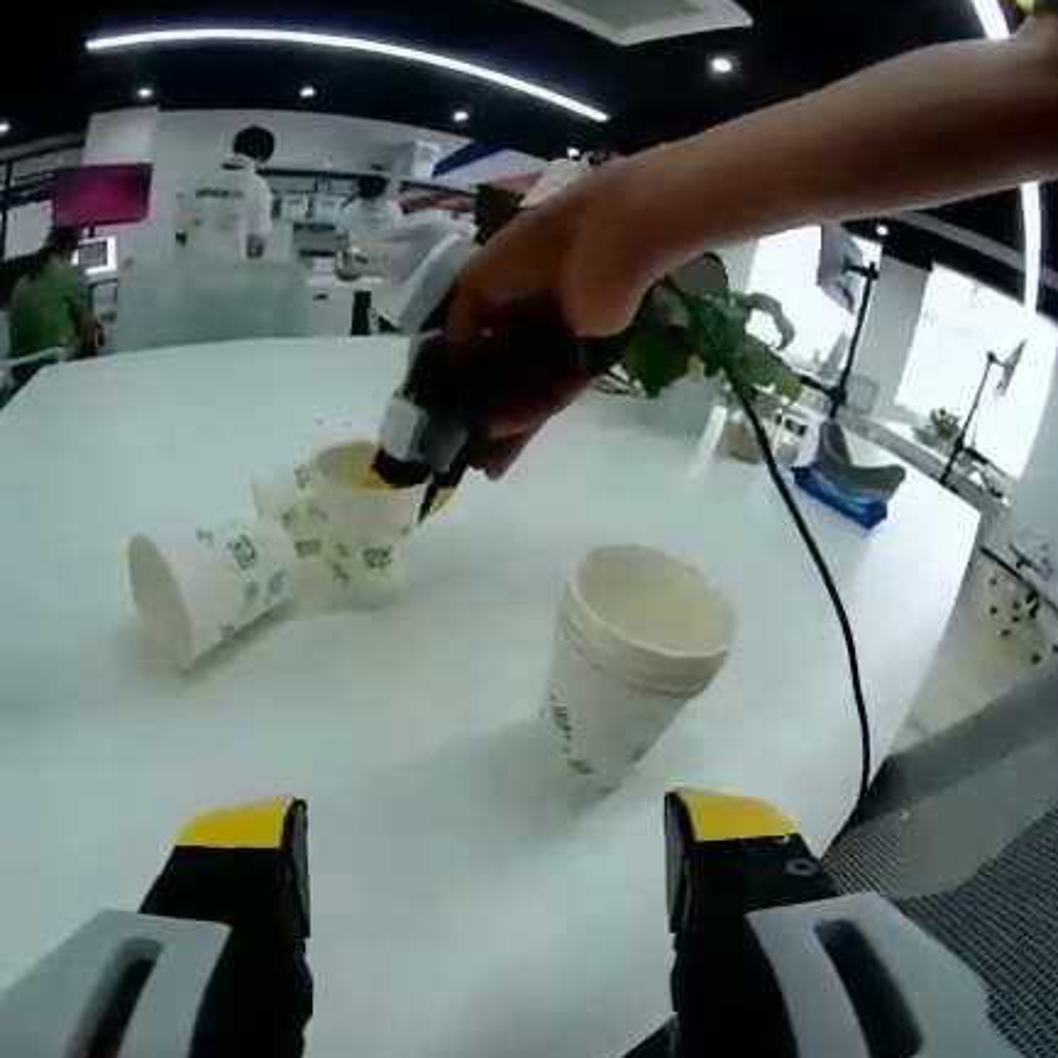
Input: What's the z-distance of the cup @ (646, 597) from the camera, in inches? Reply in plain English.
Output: Relative to the camera, the cup @ (646, 597) sits at a depth of 8.8 in.
